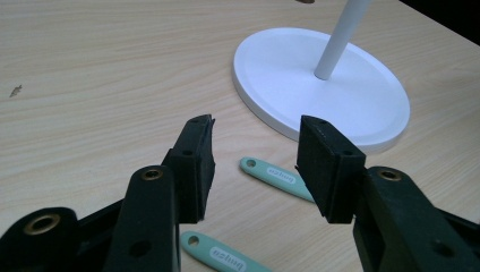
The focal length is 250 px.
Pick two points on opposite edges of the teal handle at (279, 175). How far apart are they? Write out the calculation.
Actual span ≈ 1.6 cm
Edges: (275, 186), (282, 169)
Apparent span = √((282 − 275)² + (186 − 169)²) = 18 px
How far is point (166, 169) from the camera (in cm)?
7.6
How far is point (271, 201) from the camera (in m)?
0.19
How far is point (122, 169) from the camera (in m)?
0.19
